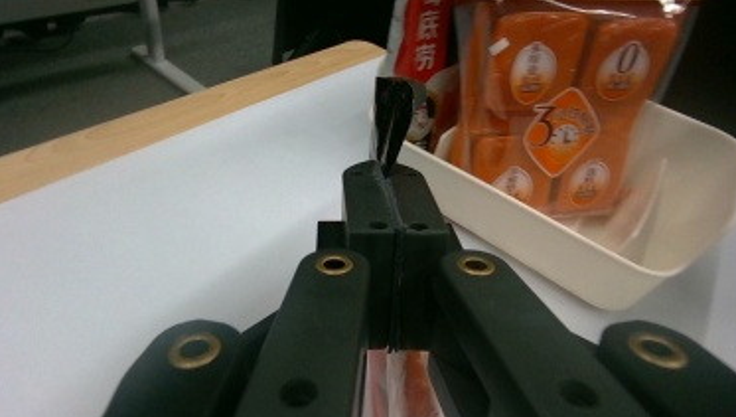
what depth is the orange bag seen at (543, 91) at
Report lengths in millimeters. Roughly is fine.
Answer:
282 mm
